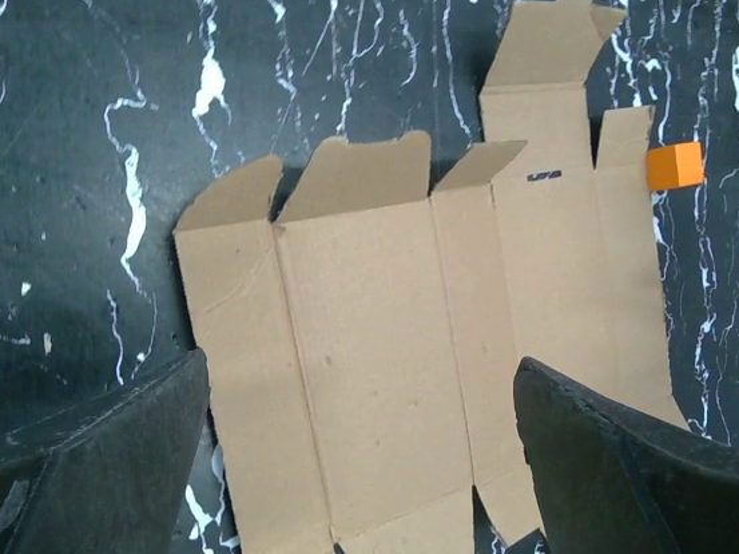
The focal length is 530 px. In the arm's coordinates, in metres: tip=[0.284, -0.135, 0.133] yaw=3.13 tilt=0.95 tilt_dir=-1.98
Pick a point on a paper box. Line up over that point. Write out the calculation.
Paper box: pixel (366, 323)
Where the gripper would land: (251, 336)
Error right in the image ≈ 0.064 m
Error up in the image ≈ 0.004 m
Image right, in the arm's axes = (cos(yaw), sin(yaw)) = (cos(3.13), sin(3.13)) = (-1.000, 0.012)
Image up, in the arm's axes = (-sin(yaw), cos(yaw)) = (-0.012, -1.000)
Move = error right · image right + error up · image up = 0.064 · (-1.000, 0.012) + 0.004 · (-0.012, -1.000) = (-0.064, -0.003) m
New position = tip + move = (0.284, -0.135) + (-0.064, -0.003) = (0.220, -0.138) m
Distance to move = √((-0.064)² + (-0.003)²) = 0.064 m
Lined up before moving (within 0.02 m)? 0.064 ≥ 0.02, so no
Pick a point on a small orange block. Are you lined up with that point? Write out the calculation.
Small orange block: pixel (675, 166)
Where the gripper would land: (251, 336)
Error right in the image ≈ 0.285 m
Error up in the image ≈ 0.106 m
Image right, in the arm's axes = (cos(yaw), sin(yaw)) = (cos(3.13), sin(3.13)) = (-1.000, 0.012)
Image up, in the arm's axes = (-sin(yaw), cos(yaw)) = (-0.012, -1.000)
Move = error right · image right + error up · image up = 0.285 · (-1.000, 0.012) + 0.106 · (-0.012, -1.000) = (-0.286, -0.103) m
New position = tip + move = (0.284, -0.135) + (-0.286, -0.103) = (-0.002, -0.238) m
Distance to move = √((-0.286)² + (-0.103)²) = 0.304 m
Lined up (within 0.02 m)? 0.304 ≥ 0.02, so no
